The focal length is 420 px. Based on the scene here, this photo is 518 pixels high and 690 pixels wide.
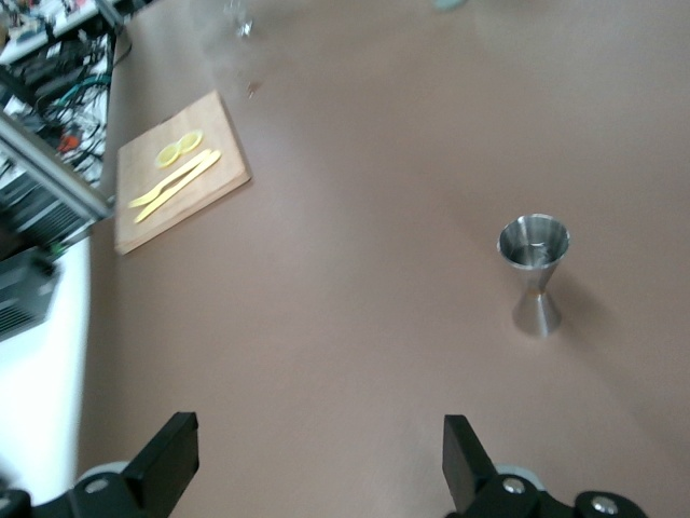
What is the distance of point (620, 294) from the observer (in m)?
0.360

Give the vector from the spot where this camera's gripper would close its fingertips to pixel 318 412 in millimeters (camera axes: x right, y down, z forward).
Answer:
(-18, 79, 231)

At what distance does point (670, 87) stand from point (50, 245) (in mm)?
968

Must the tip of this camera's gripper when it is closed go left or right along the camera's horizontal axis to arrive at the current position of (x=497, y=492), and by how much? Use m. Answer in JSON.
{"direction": "right", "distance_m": 0.047}

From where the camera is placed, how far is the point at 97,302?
61.6 centimetres

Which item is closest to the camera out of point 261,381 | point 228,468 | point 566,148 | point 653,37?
point 228,468

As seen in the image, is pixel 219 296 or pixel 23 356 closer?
pixel 219 296

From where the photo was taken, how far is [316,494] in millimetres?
353

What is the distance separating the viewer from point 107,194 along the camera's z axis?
0.806m

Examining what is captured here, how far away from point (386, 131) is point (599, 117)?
10.62 inches

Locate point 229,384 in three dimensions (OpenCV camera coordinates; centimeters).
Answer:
(-12.9, 13.1, 45.0)

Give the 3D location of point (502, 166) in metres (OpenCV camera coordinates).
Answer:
(0.182, -0.114, 0.491)

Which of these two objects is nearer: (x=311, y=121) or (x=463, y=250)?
(x=463, y=250)

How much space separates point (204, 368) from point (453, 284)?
0.959 feet

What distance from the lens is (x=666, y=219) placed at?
15.10 inches

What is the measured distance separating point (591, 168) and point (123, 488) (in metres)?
0.493

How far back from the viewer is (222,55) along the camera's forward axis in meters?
1.016

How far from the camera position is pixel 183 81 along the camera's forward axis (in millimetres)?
1011

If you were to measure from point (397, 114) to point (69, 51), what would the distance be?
54.87 inches

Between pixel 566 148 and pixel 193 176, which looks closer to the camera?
pixel 566 148

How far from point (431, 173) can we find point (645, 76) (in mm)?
274

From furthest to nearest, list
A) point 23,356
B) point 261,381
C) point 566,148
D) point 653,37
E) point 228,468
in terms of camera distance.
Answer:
point 23,356, point 653,37, point 566,148, point 261,381, point 228,468

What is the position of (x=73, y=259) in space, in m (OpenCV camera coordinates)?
(-0.472, -0.007, 0.711)

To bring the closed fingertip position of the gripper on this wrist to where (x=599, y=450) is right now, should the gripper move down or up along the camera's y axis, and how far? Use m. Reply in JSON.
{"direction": "down", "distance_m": 0.074}

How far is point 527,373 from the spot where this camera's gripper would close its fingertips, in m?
0.247

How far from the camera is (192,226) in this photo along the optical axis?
0.641 m

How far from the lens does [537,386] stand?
1.118 feet
